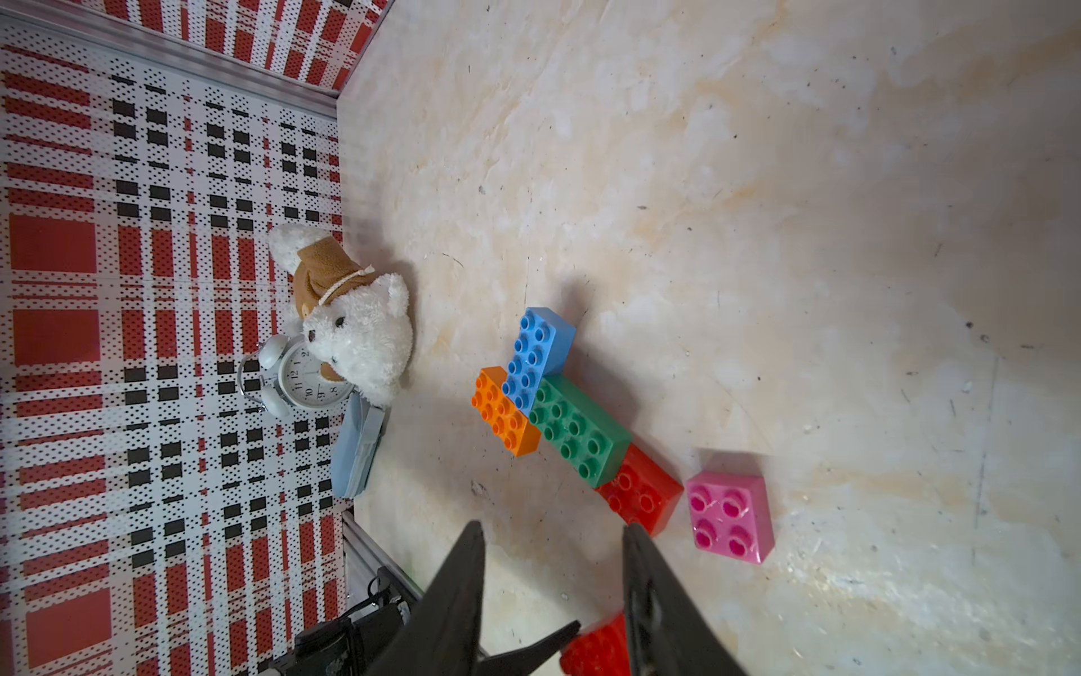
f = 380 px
Query: Determine the physical width of the green studded oblong brick at pixel (591, 440). Tell me briefly.
Result: Best guess: 35 millimetres.
Query: wondering how long the green studded oblong brick at pixel (591, 440) is
Tell me briefly.
Result: Somewhere around 66 millimetres.
Query: In terms of distance to the camera, which is greater: the pink square brick at pixel (726, 498) or the white twin-bell alarm clock? Tell me briefly.
Result: The farther one is the white twin-bell alarm clock.
